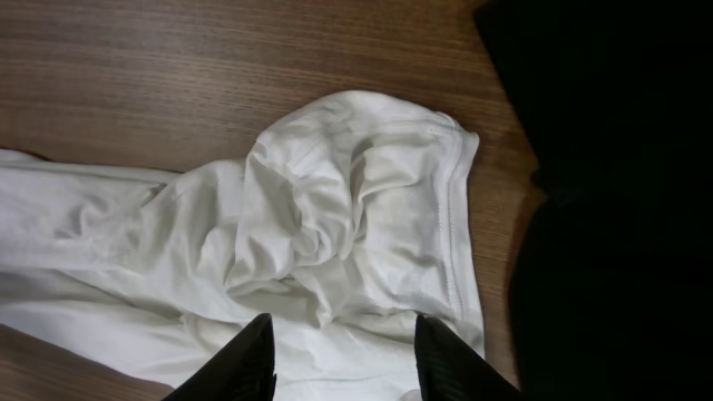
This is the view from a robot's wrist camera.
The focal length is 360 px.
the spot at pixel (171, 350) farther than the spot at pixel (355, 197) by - 45 millimeters
